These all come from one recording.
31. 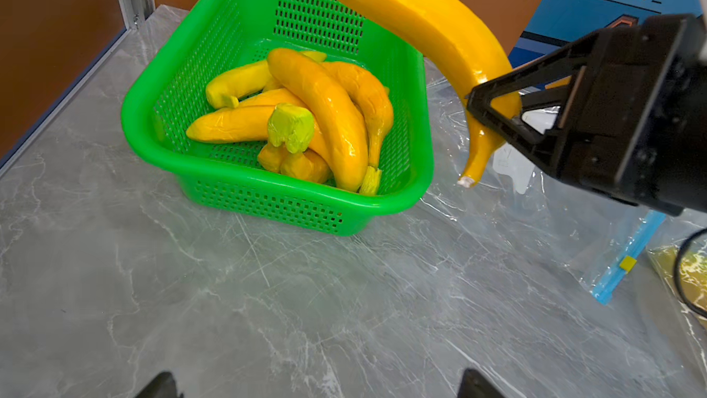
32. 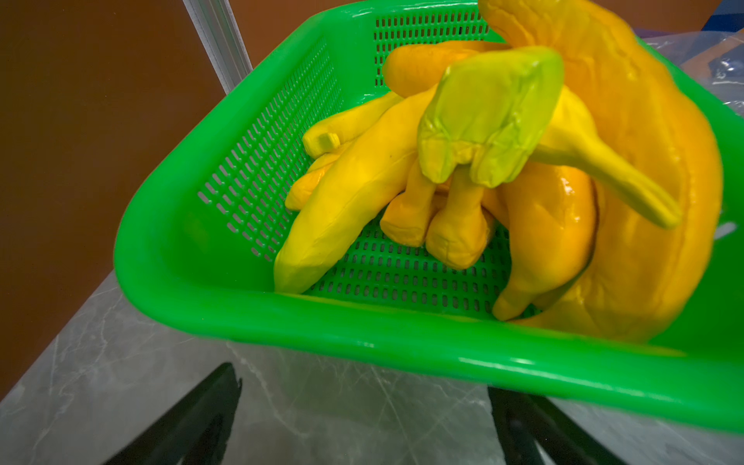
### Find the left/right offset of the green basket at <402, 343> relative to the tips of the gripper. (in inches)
0.4in to the right

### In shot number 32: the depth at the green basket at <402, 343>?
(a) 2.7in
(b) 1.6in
(a) 2.7in

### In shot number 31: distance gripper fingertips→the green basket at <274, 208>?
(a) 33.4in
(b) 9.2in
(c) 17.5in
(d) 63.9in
(b) 9.2in

